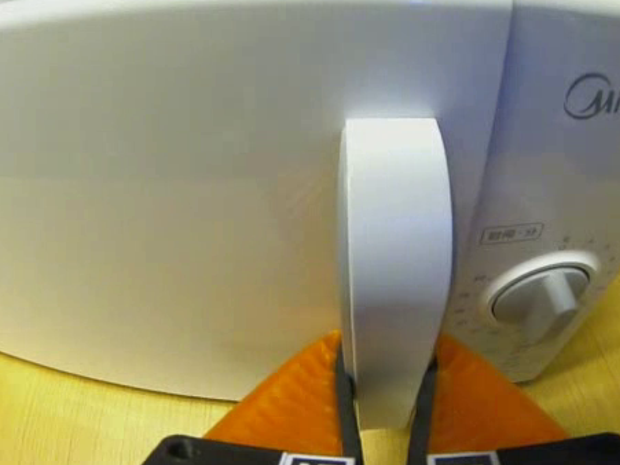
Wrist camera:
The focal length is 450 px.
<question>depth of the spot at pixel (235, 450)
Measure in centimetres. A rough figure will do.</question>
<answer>Approximately 8 cm</answer>
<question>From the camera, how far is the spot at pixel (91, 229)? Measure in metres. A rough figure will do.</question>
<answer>Approximately 0.13 m</answer>
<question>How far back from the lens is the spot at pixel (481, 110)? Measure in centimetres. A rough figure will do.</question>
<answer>Approximately 9 cm</answer>
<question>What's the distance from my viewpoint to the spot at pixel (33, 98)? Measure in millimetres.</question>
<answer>Approximately 93 mm</answer>
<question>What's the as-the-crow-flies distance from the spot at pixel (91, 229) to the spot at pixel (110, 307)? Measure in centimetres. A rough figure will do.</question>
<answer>Approximately 5 cm</answer>
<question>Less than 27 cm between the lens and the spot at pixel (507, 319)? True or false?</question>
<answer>True</answer>
